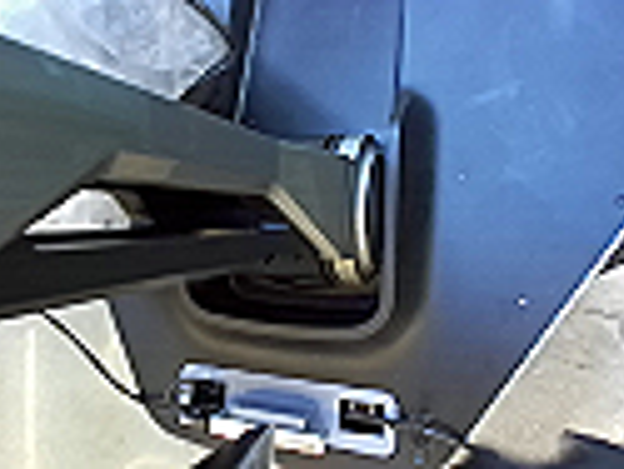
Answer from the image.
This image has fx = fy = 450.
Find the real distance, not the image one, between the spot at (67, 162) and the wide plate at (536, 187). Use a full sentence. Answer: The spot at (67, 162) and the wide plate at (536, 187) are 338 millimeters apart.
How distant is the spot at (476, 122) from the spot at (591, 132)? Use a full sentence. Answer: The real-world distance between the spot at (591, 132) and the spot at (476, 122) is approximately 91 millimeters.
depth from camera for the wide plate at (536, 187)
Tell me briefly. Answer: The depth of the wide plate at (536, 187) is 359 millimeters.
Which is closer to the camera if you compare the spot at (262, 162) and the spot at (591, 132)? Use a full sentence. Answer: Depth-wise, of the spot at (262, 162) and the spot at (591, 132), the nearer is the spot at (262, 162).
